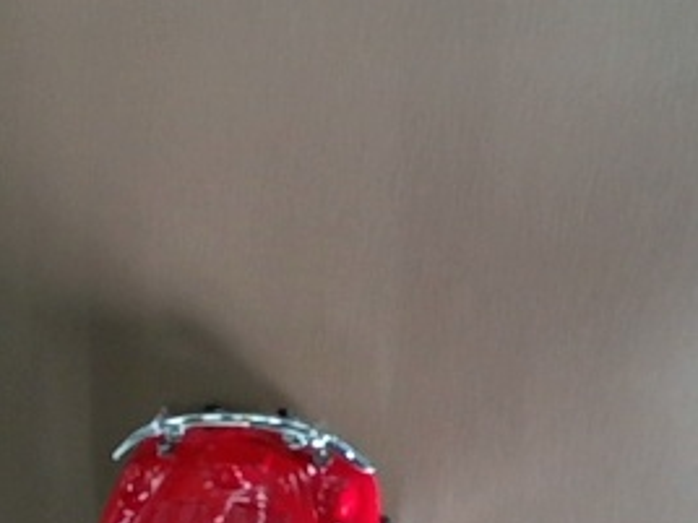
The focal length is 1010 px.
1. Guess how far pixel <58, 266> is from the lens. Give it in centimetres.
15.8 centimetres
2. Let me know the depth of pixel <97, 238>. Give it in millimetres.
156 millimetres
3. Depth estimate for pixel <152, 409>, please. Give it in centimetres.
15.8 centimetres
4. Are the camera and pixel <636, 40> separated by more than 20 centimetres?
No
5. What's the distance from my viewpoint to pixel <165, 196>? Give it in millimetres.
153 millimetres
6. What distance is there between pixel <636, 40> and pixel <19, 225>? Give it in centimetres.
9.5 centimetres
